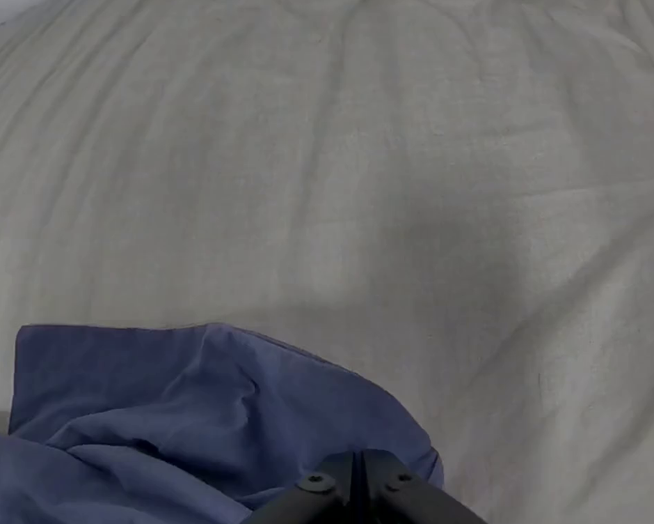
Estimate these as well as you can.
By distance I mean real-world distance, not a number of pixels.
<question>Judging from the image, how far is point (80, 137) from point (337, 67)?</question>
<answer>25.5 centimeters</answer>
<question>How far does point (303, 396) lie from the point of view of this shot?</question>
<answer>17.4 centimeters</answer>
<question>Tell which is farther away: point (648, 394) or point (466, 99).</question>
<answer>point (466, 99)</answer>
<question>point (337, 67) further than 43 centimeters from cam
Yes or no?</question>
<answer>no</answer>
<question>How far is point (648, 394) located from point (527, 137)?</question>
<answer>19.5 centimeters</answer>
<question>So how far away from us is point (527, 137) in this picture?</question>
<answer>25.8 centimeters</answer>
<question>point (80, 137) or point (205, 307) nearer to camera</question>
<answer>point (205, 307)</answer>
